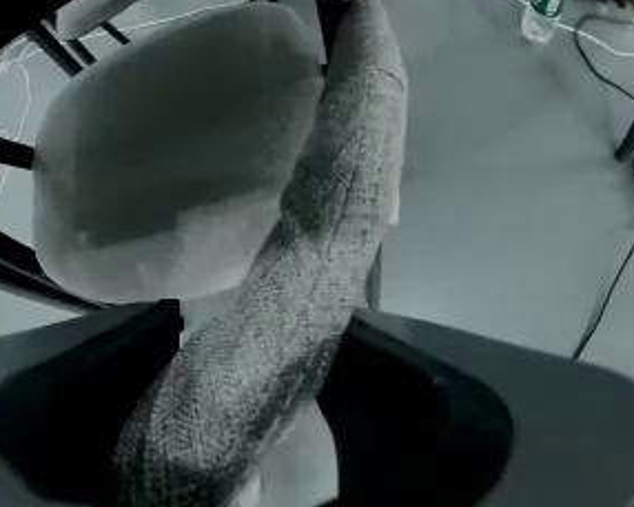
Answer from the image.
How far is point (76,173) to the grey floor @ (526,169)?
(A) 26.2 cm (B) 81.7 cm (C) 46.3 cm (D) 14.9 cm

(B) 81.7 cm

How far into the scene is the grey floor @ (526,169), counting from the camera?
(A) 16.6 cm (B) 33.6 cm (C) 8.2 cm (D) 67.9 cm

(D) 67.9 cm

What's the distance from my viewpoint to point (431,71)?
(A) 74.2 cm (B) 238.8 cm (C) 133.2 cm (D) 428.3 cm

(A) 74.2 cm

